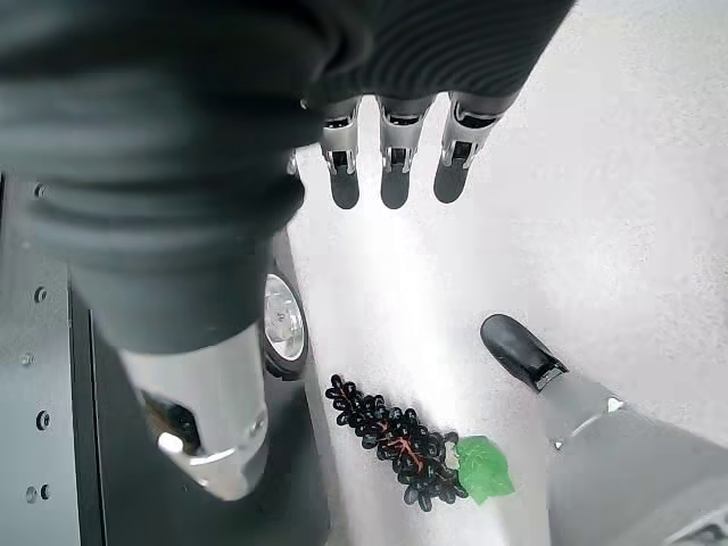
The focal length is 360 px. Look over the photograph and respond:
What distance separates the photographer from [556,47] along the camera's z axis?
67.9 centimetres

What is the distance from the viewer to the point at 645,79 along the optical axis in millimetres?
622

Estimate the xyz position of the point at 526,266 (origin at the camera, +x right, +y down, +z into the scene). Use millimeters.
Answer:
(303, -42, 605)

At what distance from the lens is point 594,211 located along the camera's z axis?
1.956 feet

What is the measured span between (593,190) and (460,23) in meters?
0.67

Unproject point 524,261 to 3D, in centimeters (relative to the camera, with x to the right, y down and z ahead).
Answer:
(30.2, -5.2, 60.8)

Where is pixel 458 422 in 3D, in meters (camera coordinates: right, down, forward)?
(0.181, 0.210, 0.577)

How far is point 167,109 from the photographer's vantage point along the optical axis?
0.04 metres

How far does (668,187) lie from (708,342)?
249 millimetres

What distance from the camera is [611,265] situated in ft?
1.87

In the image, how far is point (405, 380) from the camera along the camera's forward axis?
61.4 cm

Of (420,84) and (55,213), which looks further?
(420,84)

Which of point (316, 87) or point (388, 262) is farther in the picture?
point (388, 262)

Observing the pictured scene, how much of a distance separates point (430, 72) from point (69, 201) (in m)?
0.08

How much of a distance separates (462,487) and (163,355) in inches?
22.40

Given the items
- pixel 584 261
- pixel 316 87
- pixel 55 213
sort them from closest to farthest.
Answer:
pixel 55 213
pixel 316 87
pixel 584 261

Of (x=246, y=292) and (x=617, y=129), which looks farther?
(x=617, y=129)

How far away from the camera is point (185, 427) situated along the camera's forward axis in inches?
2.93

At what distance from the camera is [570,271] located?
0.58m

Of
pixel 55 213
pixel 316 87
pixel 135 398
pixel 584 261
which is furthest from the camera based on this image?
pixel 584 261

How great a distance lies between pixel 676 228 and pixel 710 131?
0.18 meters

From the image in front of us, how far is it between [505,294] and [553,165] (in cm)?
24.5

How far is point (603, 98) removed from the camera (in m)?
0.63
